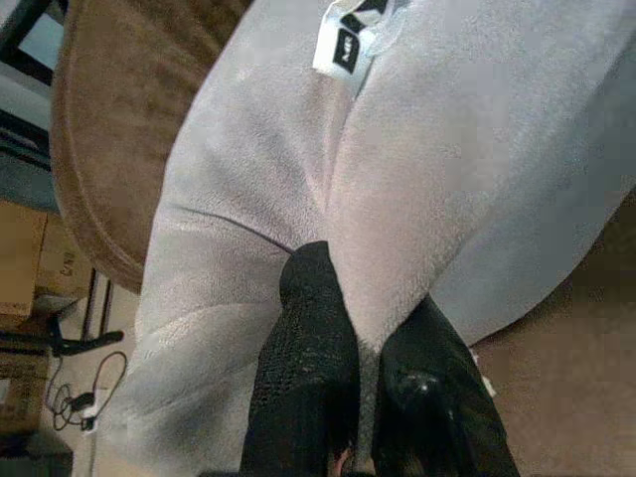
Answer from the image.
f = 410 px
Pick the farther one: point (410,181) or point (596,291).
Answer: Point (596,291) is deeper.
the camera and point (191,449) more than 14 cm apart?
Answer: Nope
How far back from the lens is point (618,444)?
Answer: It's 31.6 cm away.
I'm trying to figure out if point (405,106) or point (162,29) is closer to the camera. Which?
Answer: Closer: point (405,106)
